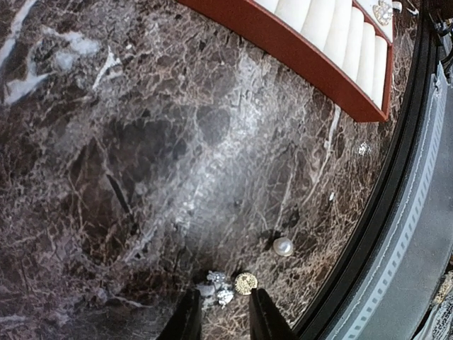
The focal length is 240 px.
the pearl_width ... 1.1 cm.
the tray seen at column 304, row 53–the pearl seen at column 283, row 245 distance ... 9.4 cm.
